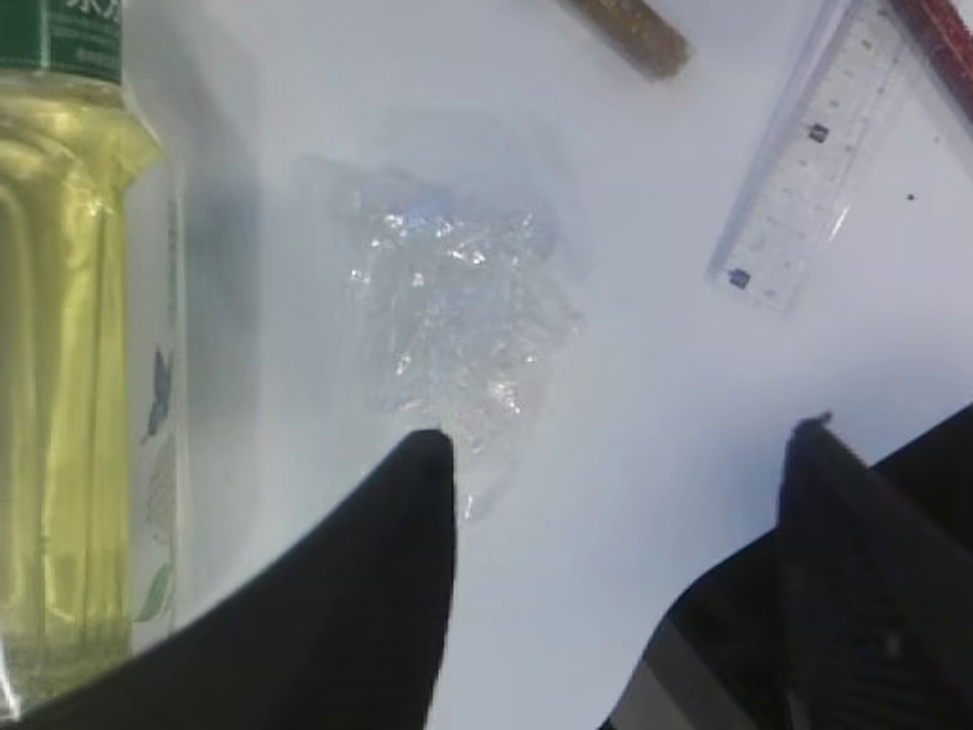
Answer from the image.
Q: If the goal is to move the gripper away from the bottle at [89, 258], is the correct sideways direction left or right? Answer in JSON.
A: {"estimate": "right"}
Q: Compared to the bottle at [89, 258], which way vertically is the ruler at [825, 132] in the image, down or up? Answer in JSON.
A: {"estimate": "up"}
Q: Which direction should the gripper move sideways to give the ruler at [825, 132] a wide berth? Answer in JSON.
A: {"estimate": "left"}
